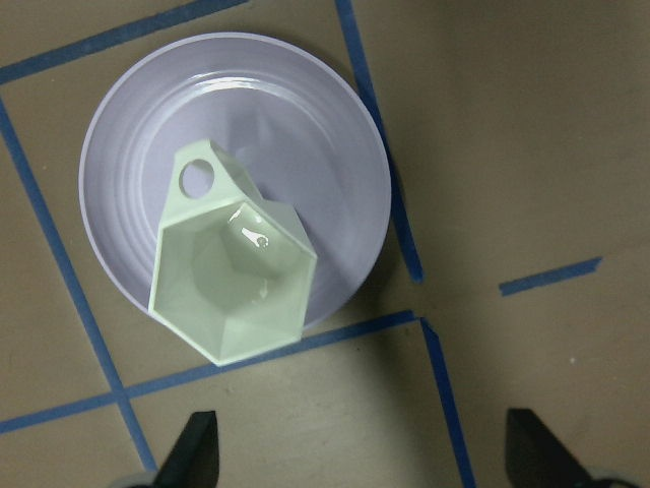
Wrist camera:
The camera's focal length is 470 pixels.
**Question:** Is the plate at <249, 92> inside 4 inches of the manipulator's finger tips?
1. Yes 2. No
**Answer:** 2

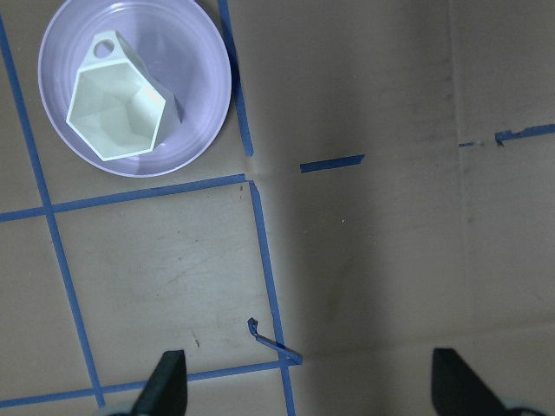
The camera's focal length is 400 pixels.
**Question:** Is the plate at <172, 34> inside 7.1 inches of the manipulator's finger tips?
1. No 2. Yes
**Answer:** 1

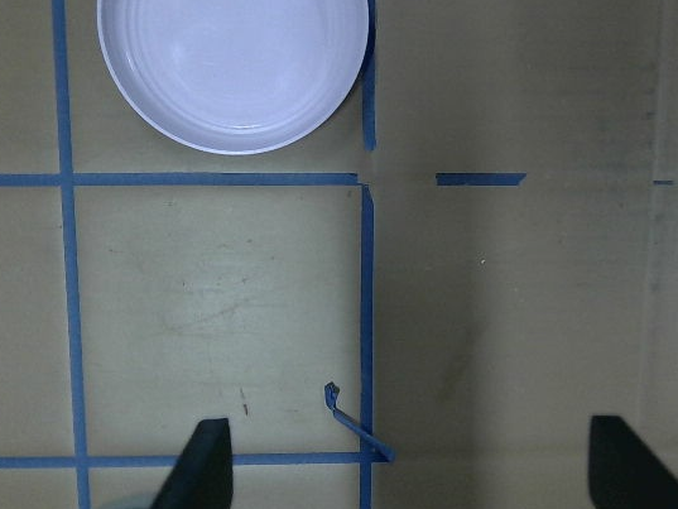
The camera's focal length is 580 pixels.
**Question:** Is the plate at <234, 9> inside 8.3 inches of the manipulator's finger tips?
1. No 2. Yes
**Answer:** 1

